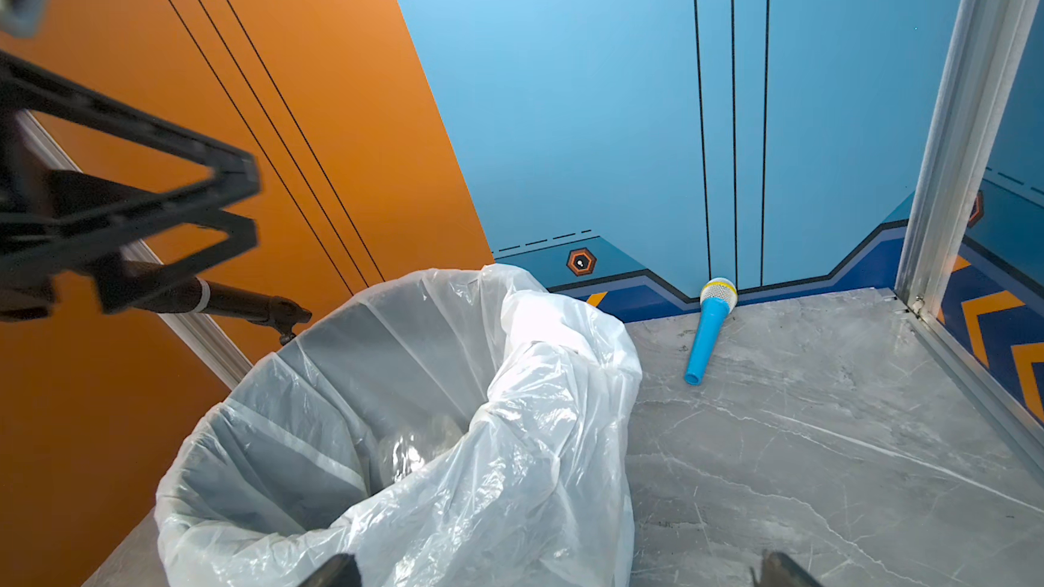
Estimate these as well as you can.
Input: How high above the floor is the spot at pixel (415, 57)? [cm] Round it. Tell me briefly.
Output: The spot at pixel (415, 57) is 40 centimetres above the floor.
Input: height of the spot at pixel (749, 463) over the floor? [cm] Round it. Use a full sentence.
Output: Relative to the floor, the height of the spot at pixel (749, 463) is 0 centimetres.
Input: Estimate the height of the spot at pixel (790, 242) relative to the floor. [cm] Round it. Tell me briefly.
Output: The spot at pixel (790, 242) is 8 centimetres above the floor.
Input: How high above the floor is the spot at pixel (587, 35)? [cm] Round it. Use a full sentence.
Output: Measured up from the floor, the spot at pixel (587, 35) is at 37 centimetres.
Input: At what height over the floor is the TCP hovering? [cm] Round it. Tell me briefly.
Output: The fingertips are 30 centimetres off the floor.
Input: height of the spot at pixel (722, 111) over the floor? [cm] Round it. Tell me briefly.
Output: The spot at pixel (722, 111) is 26 centimetres above the floor.
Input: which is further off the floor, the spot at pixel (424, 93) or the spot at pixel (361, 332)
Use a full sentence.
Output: Of the spot at pixel (424, 93) and the spot at pixel (361, 332), the spot at pixel (424, 93) is higher.
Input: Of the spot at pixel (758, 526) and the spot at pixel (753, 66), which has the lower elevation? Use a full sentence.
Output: Of the spot at pixel (758, 526) and the spot at pixel (753, 66), the spot at pixel (758, 526) is lower.
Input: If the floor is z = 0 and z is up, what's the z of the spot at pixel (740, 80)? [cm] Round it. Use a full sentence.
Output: Measured up from the floor, the spot at pixel (740, 80) is at 28 centimetres.
